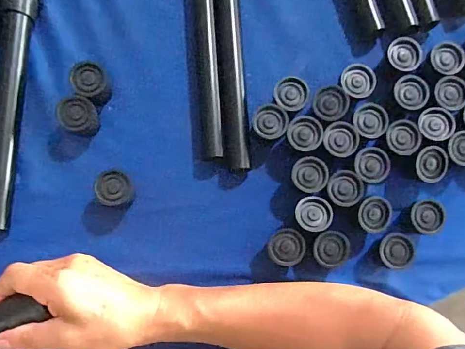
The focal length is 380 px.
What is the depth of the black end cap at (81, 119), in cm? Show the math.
Endpoints: (56, 115), (99, 115)
Physical size ≈ 4.3 cm
Size in the image = 99 − 56 = 43 px
Distance = focal length × physical size / size in the image = 380 × 4.3 / 43 = 38.0 cm
